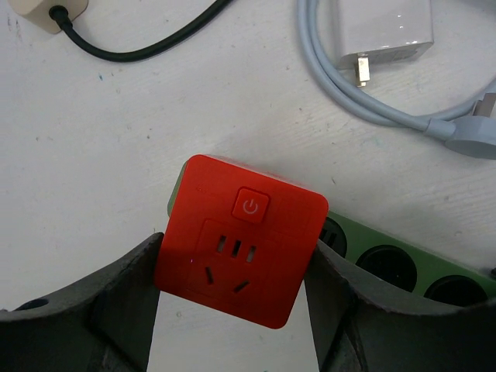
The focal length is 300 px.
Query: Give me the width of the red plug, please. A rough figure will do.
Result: roughly 0.06 metres
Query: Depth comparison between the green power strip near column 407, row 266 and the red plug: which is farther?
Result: My answer is the green power strip.
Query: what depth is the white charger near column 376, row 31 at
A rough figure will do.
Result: Estimated at 0.18 metres.
